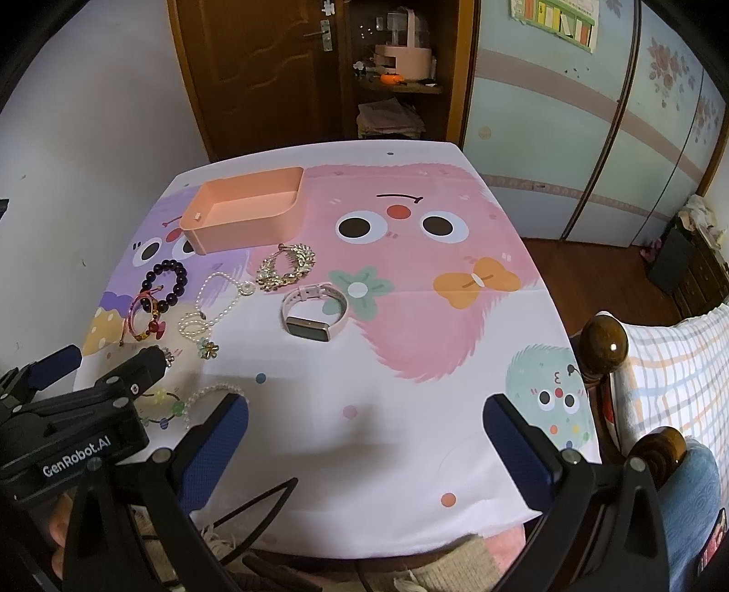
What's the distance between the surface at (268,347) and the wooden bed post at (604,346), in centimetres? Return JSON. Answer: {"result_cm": 53.0}
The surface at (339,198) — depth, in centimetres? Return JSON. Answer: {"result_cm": 40.5}
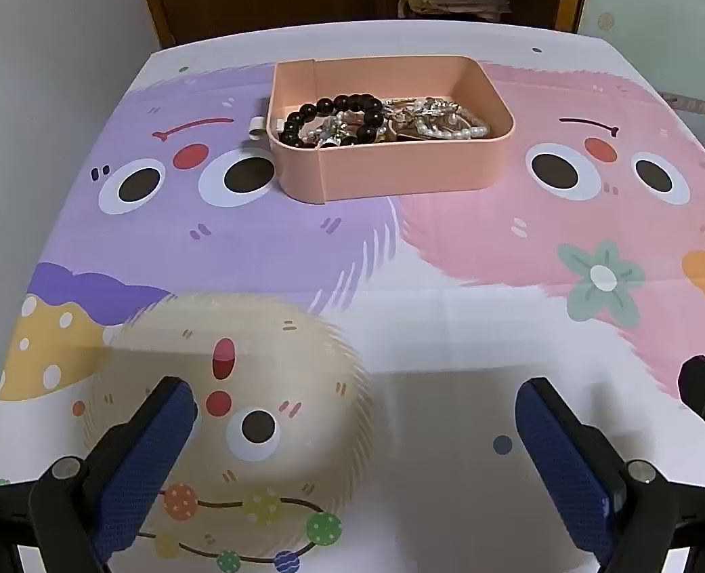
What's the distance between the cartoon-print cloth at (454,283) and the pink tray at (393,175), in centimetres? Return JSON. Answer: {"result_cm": 8.4}
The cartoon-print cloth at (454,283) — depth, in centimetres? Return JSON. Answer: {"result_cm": 25.1}
